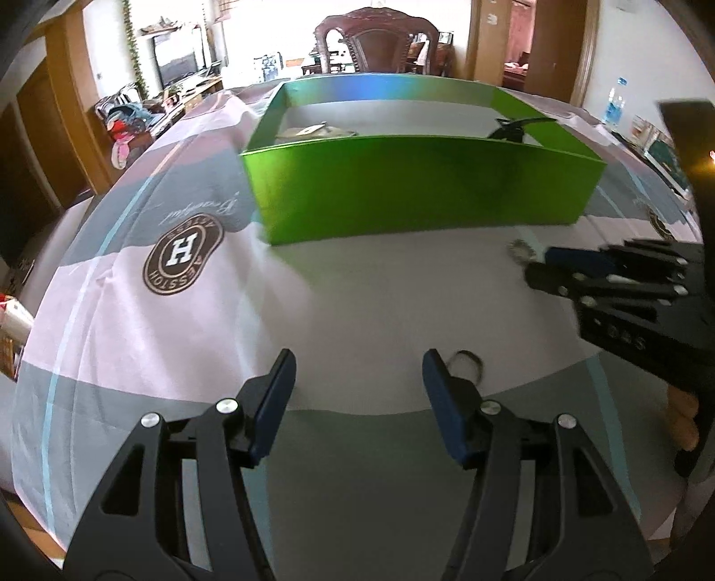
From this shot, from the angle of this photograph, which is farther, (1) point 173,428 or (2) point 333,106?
(2) point 333,106

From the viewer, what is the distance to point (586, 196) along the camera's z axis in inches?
6.80

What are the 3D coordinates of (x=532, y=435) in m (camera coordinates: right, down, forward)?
(0.053, 0.046, 0.062)

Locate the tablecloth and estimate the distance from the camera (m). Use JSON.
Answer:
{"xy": [179, 250], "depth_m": 0.188}

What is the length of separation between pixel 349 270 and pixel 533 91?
358.8cm

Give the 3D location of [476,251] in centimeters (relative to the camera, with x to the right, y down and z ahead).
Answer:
(8.3, -2.3, 18.1)

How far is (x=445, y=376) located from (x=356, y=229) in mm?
119

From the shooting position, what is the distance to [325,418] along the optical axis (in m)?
0.118

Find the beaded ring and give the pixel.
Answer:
[521,251]

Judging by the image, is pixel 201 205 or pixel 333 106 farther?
pixel 333 106

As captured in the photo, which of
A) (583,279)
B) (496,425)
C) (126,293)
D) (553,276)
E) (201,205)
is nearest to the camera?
(496,425)

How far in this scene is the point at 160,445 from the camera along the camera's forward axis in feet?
0.168

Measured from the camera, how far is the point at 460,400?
7.9 centimetres

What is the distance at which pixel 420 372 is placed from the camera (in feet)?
0.431

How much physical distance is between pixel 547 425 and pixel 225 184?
0.988 ft

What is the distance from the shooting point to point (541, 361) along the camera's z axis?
0.425 feet

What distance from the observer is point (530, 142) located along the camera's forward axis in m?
0.236

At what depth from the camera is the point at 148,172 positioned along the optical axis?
11.71 inches

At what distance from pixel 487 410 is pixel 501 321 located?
3.56 inches
